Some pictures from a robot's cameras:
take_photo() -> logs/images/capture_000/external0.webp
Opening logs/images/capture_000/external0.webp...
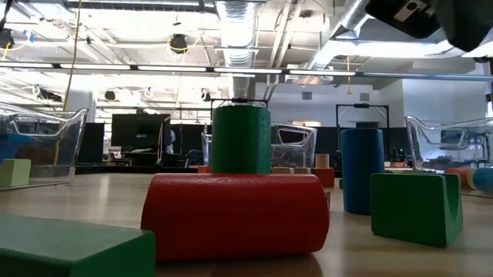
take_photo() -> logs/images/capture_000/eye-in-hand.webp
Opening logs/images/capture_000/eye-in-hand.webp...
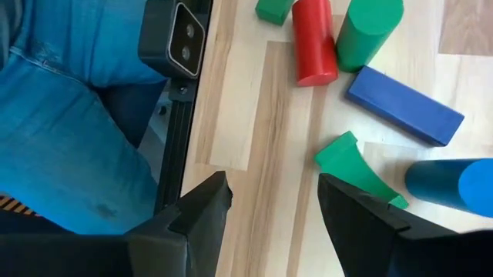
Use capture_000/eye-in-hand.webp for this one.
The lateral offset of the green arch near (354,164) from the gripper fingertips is 6.3 cm to the right.
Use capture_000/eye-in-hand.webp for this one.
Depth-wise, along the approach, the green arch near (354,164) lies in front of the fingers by 6.5 cm.
